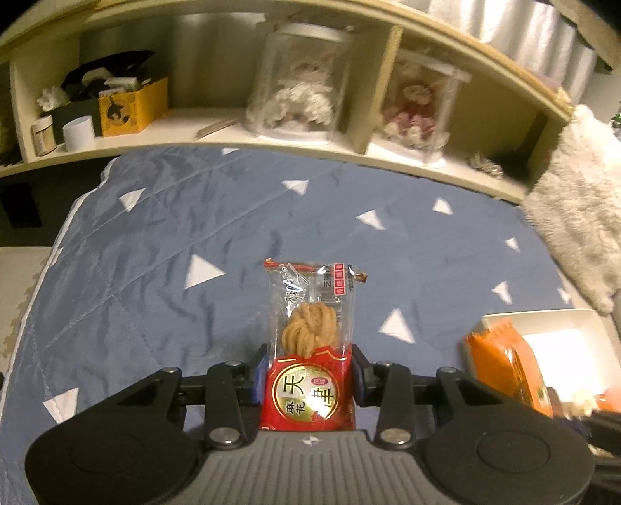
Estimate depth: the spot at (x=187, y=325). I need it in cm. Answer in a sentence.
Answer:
The estimated depth of the spot at (x=187, y=325) from the camera is 24 centimetres.
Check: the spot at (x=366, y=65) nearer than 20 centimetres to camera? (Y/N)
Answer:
N.
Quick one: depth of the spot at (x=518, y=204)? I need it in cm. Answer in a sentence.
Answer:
The spot at (x=518, y=204) has a depth from the camera of 57 centimetres.
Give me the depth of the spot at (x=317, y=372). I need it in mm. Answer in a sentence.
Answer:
The spot at (x=317, y=372) is at a depth of 121 millimetres.
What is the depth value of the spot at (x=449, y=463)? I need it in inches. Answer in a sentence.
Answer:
The camera sees the spot at (x=449, y=463) at a depth of 2 inches.
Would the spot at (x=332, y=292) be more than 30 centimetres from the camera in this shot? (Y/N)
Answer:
N.
